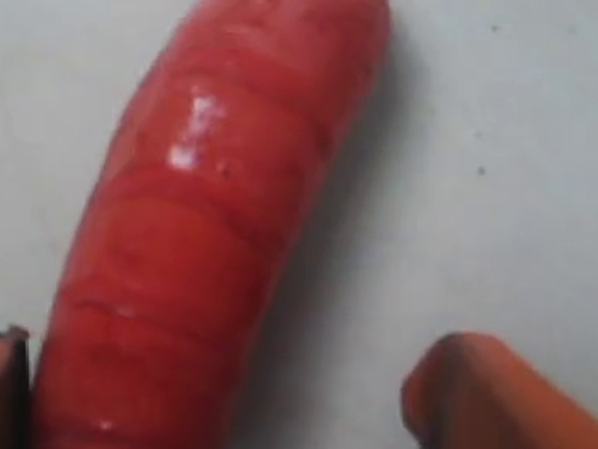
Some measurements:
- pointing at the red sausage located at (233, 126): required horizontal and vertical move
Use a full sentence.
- The sideways and vertical offset from the gripper's axis to the red sausage located at (233, 126) is 0 centimeters to the left and 4 centimeters up.
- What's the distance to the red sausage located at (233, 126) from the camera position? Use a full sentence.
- In camera coordinates, the red sausage located at (233, 126) has a depth of 10 centimeters.
